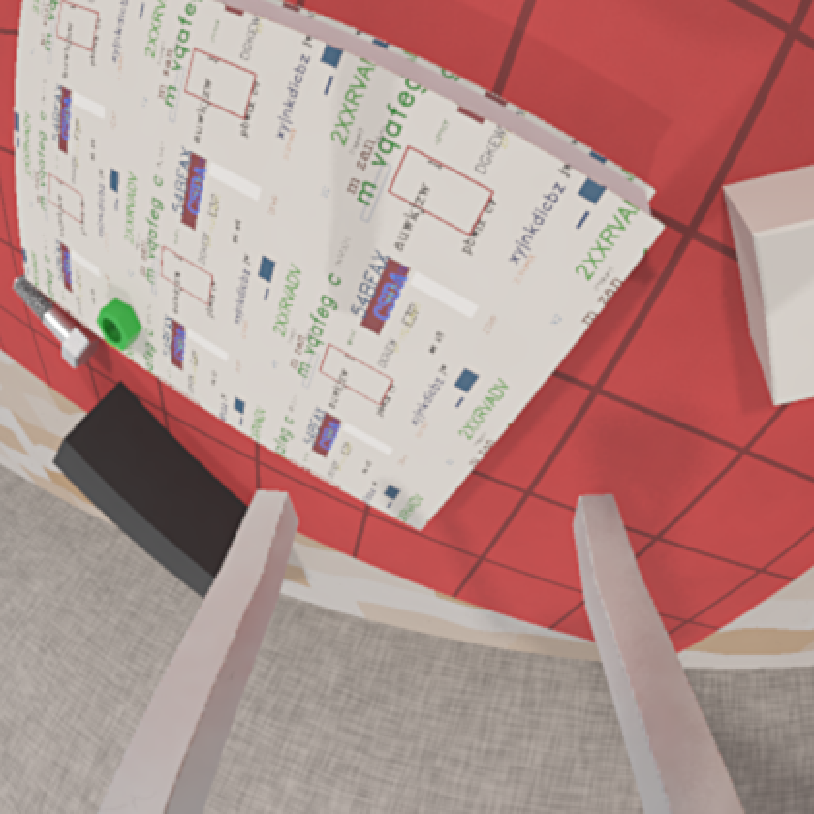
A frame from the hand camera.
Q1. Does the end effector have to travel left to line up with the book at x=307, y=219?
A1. yes

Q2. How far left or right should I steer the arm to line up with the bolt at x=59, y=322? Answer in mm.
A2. 201 millimeters to the left

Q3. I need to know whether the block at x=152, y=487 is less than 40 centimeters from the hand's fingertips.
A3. yes

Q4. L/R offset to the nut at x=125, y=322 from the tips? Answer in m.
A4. 0.113 meters to the left

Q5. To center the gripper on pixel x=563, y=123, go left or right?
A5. right

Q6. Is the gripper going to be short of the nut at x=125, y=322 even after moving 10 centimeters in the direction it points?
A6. no

